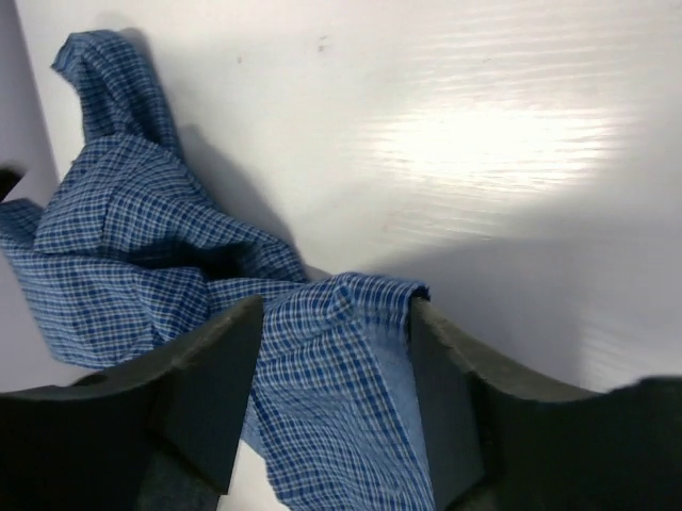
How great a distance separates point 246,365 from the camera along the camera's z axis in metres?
0.13

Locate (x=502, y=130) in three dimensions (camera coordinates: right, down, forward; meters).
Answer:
(0.070, -0.056, 0.192)

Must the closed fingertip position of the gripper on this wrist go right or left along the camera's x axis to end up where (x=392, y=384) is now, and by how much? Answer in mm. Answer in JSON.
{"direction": "right", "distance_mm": 24}

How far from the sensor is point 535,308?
202 mm

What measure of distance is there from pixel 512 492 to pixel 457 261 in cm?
16.9

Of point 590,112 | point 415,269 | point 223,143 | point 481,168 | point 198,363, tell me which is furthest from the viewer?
point 223,143

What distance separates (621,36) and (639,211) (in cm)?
6.7

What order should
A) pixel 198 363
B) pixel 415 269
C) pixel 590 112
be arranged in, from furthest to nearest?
pixel 415 269 → pixel 590 112 → pixel 198 363

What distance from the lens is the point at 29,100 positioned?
0.63 meters

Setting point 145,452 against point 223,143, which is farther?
point 223,143

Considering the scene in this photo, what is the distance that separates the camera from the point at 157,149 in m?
0.33

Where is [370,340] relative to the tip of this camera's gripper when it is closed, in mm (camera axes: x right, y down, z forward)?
(14, 19, 31)

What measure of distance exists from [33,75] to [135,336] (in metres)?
0.54

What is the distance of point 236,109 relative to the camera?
313mm

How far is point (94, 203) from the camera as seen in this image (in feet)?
0.95

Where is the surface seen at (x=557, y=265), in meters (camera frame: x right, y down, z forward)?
(0.095, 0.006, 0.191)

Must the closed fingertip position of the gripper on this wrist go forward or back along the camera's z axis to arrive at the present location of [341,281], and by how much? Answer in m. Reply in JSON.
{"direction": "forward", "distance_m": 0.040}

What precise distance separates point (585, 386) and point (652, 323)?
0.04 meters

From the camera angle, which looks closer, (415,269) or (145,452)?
(145,452)

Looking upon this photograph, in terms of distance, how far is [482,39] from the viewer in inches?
7.37

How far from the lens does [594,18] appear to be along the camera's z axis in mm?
159

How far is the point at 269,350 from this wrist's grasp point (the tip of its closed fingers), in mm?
97

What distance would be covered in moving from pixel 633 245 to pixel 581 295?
0.03 m

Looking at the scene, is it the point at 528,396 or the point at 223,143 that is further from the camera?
the point at 223,143

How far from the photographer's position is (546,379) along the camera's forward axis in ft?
0.25

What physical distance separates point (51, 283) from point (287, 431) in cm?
19.5

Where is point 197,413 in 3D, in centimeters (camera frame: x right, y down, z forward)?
(-3.2, 3.4, 8.8)
